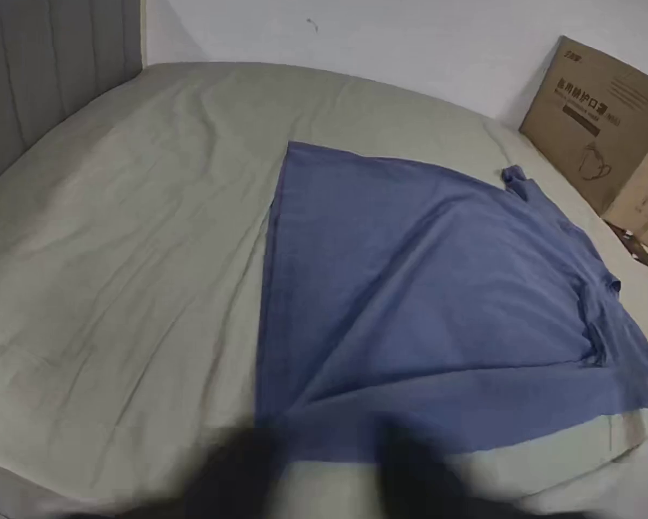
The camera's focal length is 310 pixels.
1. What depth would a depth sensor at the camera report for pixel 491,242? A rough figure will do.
Close to 408 millimetres.
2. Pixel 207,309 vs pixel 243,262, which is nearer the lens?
Pixel 207,309 is closer.
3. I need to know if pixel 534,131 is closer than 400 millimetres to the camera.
No.
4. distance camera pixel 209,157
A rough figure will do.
Around 421 millimetres.
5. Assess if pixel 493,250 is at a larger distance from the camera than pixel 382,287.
Yes.
